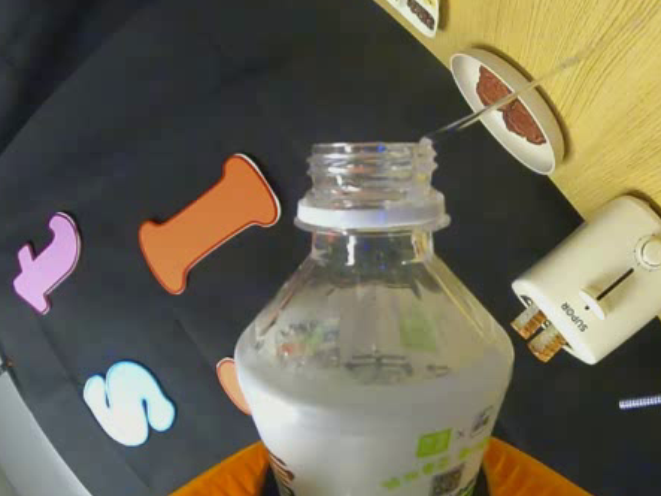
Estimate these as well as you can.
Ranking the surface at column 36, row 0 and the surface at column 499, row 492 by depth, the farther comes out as the surface at column 36, row 0.
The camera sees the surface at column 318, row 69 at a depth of 83.7cm.
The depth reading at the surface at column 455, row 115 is 74.9cm.
